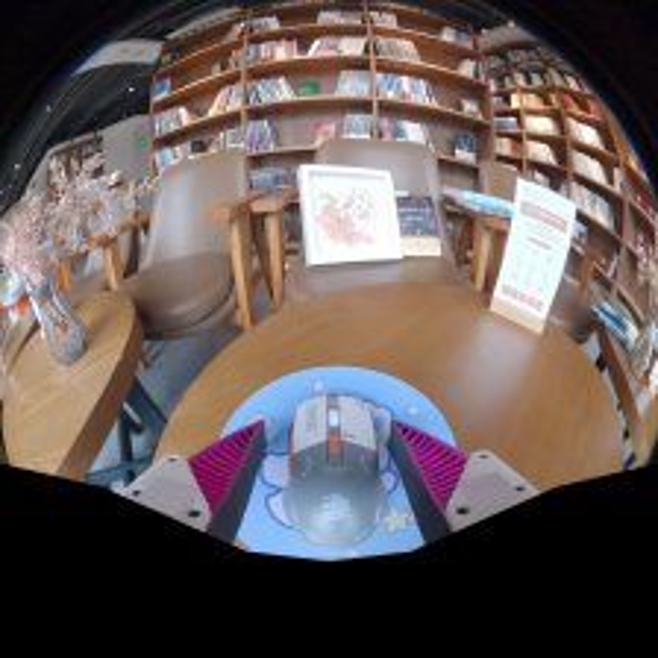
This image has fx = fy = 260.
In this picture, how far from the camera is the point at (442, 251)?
In camera coordinates, the point at (442, 251) has a depth of 30.0 in.
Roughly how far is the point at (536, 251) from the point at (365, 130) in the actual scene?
distance from the point at (536, 251) to the point at (365, 130) is roughly 60.6 in
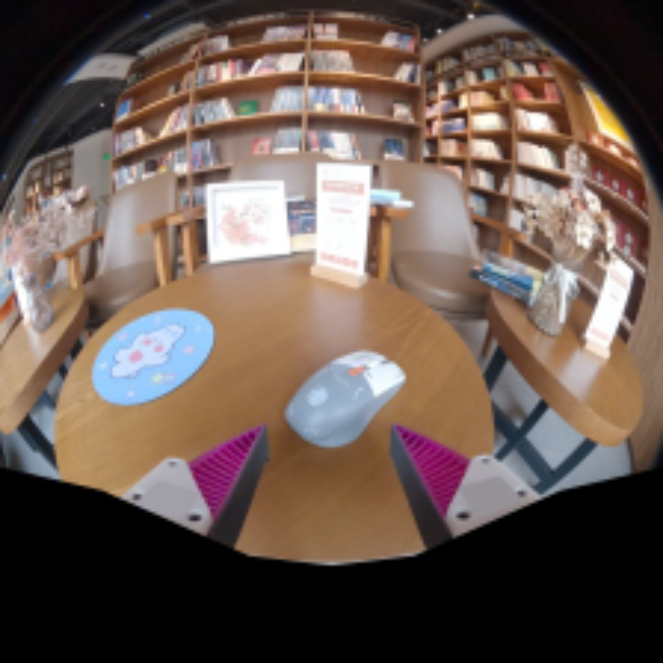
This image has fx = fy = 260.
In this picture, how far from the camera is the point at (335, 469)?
In camera coordinates, the point at (335, 469) has a depth of 7.5 in.
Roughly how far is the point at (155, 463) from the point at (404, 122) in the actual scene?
distance from the point at (155, 463) to the point at (404, 122) is roughly 86.0 in
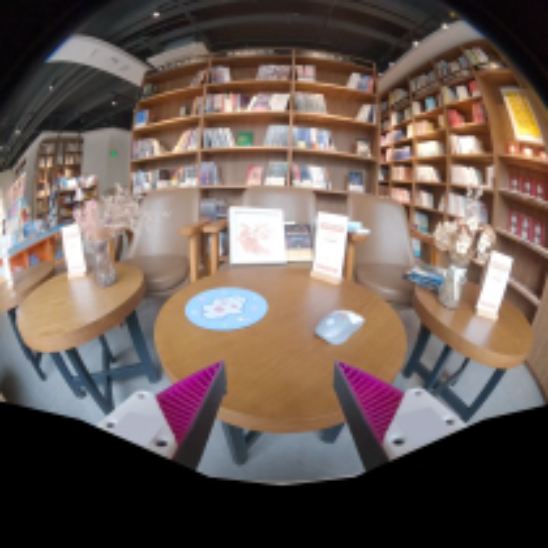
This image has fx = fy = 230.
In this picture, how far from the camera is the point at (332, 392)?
In camera coordinates, the point at (332, 392) has a depth of 12.3 in.
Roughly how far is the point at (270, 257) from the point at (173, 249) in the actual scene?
distance from the point at (270, 257) to the point at (173, 249) is roughly 24.1 in
